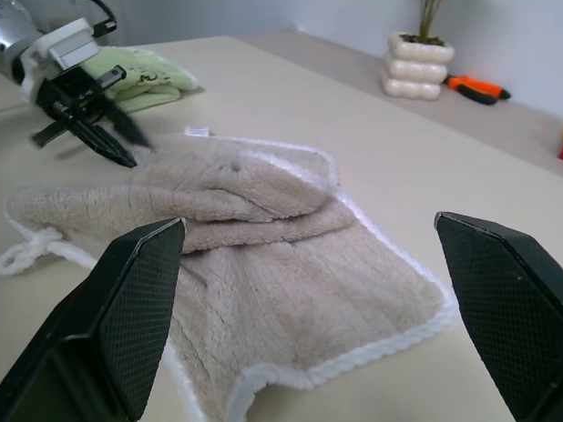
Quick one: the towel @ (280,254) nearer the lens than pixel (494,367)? no
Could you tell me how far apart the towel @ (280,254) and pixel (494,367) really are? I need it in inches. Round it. 7 in
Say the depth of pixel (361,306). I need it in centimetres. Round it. 22 cm
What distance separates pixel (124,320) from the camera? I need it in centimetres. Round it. 6 cm
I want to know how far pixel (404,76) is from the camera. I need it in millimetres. 530 mm
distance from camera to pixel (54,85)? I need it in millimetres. 306 mm
